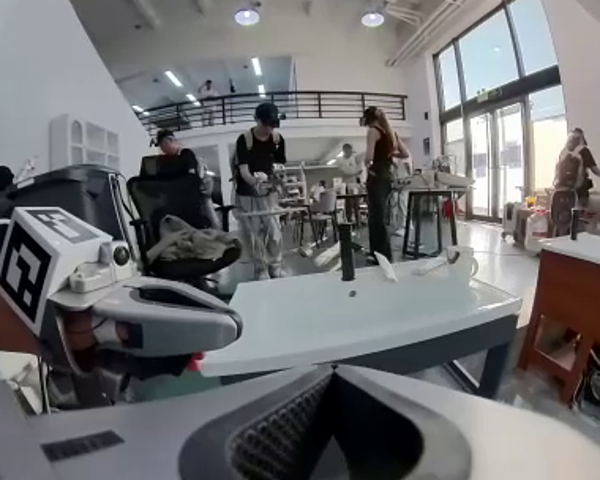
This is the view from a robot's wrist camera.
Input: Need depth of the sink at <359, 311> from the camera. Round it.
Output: 0.5 m
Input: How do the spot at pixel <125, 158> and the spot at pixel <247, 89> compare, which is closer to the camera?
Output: the spot at pixel <125, 158>
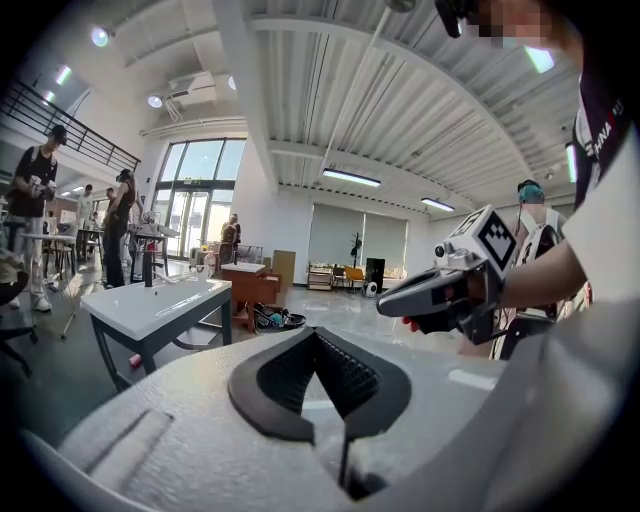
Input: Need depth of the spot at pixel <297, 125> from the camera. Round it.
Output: 1.9 m
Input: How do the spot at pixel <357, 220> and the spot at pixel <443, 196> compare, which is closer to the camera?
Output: the spot at pixel <443, 196>
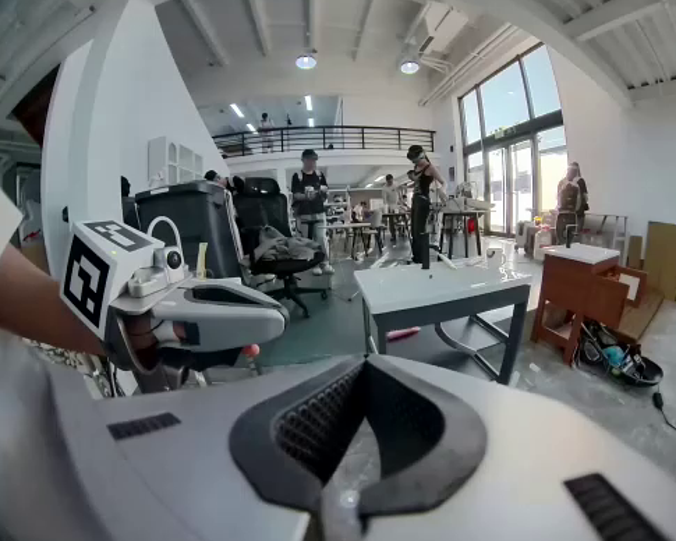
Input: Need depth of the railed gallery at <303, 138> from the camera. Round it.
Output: 6.1 m
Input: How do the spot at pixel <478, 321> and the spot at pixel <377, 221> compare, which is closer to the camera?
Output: the spot at pixel <478, 321>
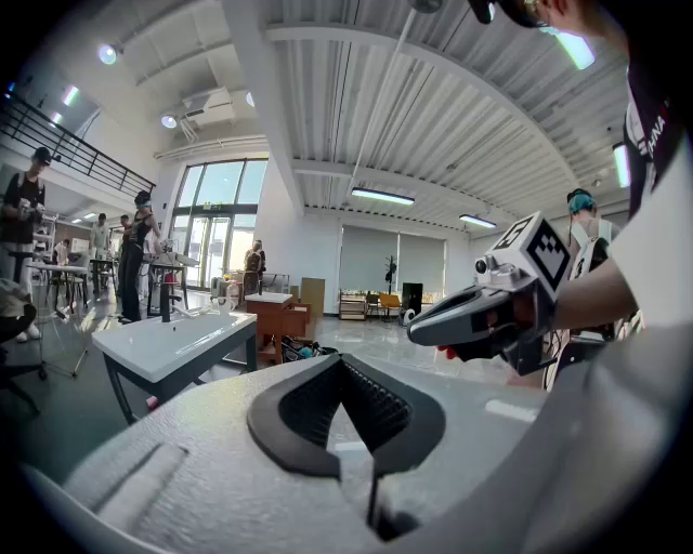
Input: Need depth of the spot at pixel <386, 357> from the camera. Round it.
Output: 2.1 m
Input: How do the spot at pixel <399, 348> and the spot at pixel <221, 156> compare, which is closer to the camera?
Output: the spot at pixel <399, 348>
